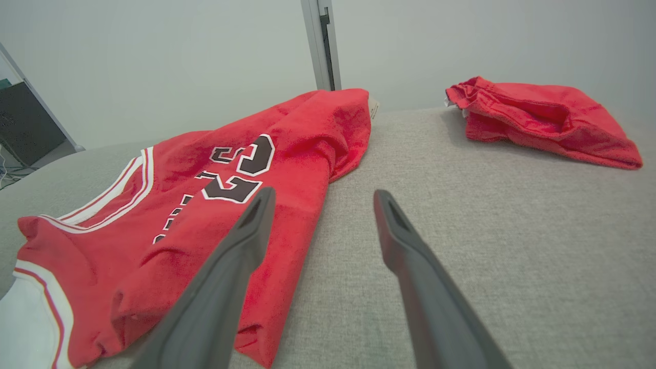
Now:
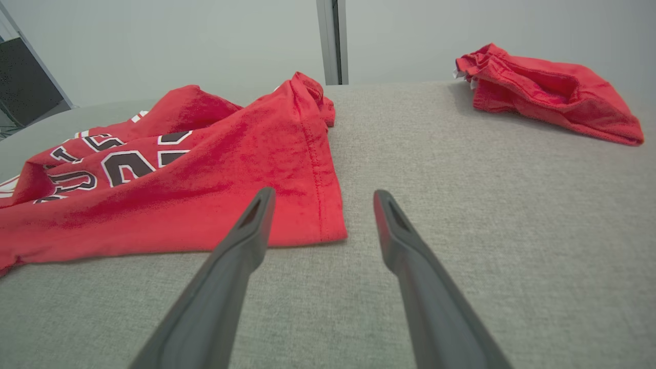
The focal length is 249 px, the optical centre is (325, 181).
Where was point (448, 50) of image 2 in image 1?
[439, 74]
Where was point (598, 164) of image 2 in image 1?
[598, 194]
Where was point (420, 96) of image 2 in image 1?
[413, 128]
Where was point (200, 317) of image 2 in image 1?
on the gripper
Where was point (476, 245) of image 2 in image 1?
[479, 294]
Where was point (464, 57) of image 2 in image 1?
[453, 87]
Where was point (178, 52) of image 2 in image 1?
[177, 91]
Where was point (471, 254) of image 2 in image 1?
[474, 305]
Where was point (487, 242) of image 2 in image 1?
[489, 290]
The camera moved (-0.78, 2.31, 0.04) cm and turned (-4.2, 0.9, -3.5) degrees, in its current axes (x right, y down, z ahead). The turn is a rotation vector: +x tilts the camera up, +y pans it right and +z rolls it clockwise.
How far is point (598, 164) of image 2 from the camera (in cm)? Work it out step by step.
Match in image 1: (598, 194)
Lens distortion: too large to triangulate
Depth by eye ~ 19.0 cm
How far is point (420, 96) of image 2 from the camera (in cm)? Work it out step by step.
Match in image 1: (413, 128)
Lens distortion: small
Without the rotation = (413, 128) rotated by (4.2, -0.9, 3.5) degrees = (414, 114)
Shift in y = 114 - 96 = 18 px
Pixels from centre = 114 - 181 = -67 px
Depth = (focal length * move down - pixels from centre * move ahead) / shift = (249 * 2.31 - (-67) * 0.04) / 18 = (575.19 - (-2.68)) / 18 = 577.87 / 18 = 32.1 cm
